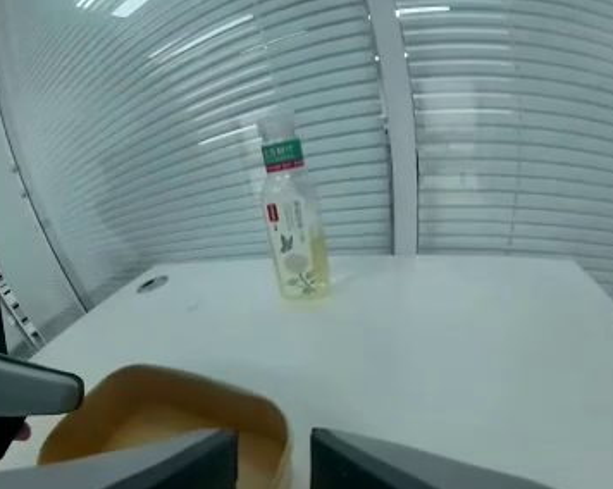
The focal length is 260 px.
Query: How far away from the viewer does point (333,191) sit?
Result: 41.2 centimetres
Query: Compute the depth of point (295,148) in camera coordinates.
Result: 26.2 centimetres
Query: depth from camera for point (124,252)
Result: 58.9 centimetres
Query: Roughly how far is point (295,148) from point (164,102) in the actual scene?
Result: 33.8 centimetres
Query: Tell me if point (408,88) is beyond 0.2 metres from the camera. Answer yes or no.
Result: yes
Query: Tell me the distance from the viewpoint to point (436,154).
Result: 34.5 centimetres
